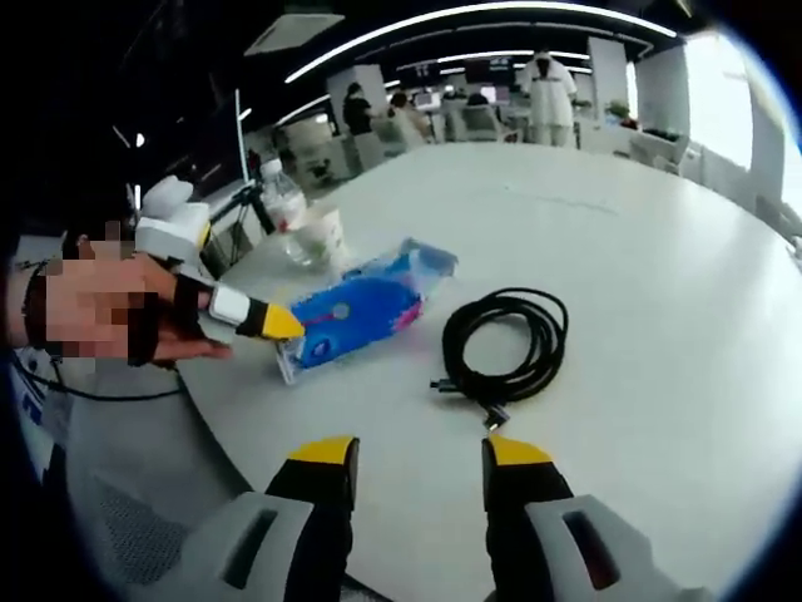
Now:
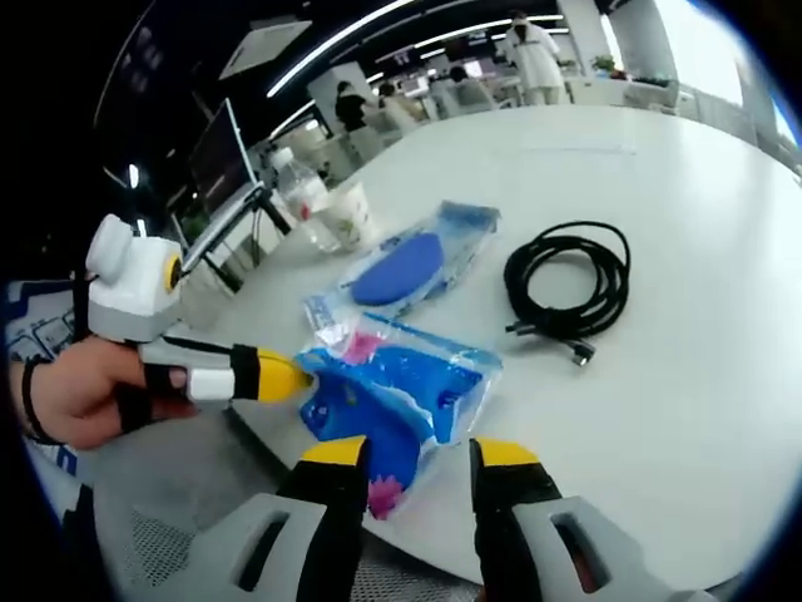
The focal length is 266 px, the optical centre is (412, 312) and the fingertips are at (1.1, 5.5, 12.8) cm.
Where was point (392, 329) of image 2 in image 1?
[332, 364]
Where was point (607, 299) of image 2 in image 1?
[535, 369]
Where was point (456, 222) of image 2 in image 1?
[415, 262]
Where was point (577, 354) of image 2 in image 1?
[490, 419]
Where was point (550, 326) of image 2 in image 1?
[472, 390]
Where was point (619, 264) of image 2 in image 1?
[559, 335]
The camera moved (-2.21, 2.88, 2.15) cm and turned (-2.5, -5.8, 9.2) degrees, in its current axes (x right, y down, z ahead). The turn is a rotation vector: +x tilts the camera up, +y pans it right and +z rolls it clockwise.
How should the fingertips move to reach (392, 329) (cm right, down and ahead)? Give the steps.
Match in image 1: (332, 364)
Lens distortion: too large to triangulate
Estimated depth ≈ 19.0 cm
Right of the camera = (x - centre x) * depth / focal length = (392 - 412) * 19.0 / 266 = -1.4 cm
Down from the camera = (y - centre y) * depth / focal length = (329 - 312) * 19.0 / 266 = 1.2 cm
Offset = (right, down, depth) - fingertips = (-1.4, 1.2, 19.0) - (1.1, 5.5, 12.8) = (-2.5, -4.3, 6.2) cm
Is that point where the fingertips would close? no
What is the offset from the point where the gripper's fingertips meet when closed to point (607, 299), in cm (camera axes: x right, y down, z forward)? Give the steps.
Match in image 1: (535, 369)
Lens distortion: too large to triangulate
Estimated depth ≈ 15.2 cm
Right of the camera ≈ 13.8 cm
Down from the camera ≈ -0.9 cm
Offset = (right, down, depth) - fingertips = (13.8, -0.9, 15.2) - (1.1, 5.5, 12.8) = (12.7, -6.4, 2.4) cm
Is that point where the fingertips would close? no
